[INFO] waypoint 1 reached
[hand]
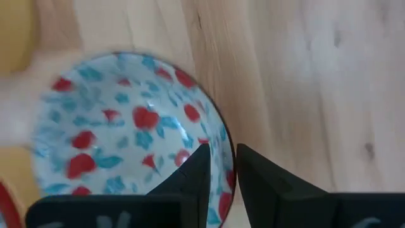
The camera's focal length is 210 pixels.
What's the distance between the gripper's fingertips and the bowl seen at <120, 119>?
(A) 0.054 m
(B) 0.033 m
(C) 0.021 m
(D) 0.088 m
(D) 0.088 m
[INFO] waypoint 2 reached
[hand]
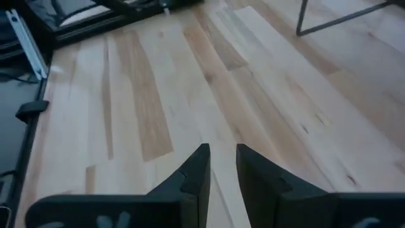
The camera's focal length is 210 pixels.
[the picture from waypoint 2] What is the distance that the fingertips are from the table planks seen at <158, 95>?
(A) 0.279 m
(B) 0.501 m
(A) 0.279 m
